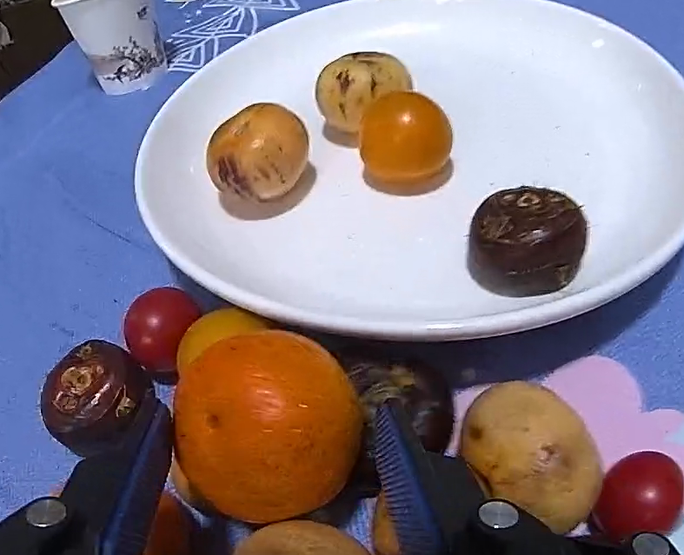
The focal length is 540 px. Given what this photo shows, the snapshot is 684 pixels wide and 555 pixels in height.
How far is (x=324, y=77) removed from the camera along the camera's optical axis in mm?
229

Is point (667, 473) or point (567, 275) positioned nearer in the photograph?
point (667, 473)

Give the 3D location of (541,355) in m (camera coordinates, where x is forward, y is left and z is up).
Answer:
(0.172, -0.068, -0.026)

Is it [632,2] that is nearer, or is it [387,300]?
[387,300]

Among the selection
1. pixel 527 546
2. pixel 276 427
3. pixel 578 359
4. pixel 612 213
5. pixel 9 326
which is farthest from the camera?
pixel 9 326

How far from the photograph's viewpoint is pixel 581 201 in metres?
0.20

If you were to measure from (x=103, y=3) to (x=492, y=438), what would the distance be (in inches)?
13.25

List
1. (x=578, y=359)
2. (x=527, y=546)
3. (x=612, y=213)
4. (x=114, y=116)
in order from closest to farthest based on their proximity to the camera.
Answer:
(x=527, y=546) < (x=578, y=359) < (x=612, y=213) < (x=114, y=116)

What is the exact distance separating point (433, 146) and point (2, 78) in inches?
57.76

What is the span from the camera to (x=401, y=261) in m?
0.20

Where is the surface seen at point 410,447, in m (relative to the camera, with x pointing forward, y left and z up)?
(0.101, -0.014, -0.033)

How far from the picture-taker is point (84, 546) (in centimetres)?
6.7

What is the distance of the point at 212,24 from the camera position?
0.41 m

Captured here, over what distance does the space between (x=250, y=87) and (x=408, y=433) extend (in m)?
0.24

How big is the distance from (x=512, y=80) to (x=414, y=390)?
0.644ft

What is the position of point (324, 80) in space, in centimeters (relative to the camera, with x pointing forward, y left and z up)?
(22.9, 0.6, 8.8)

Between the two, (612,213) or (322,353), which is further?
(612,213)

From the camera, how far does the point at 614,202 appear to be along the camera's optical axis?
19.7 cm

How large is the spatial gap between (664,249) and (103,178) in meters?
0.28

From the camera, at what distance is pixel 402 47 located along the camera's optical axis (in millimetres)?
299

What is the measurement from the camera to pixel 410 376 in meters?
0.15

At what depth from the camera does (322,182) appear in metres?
0.23
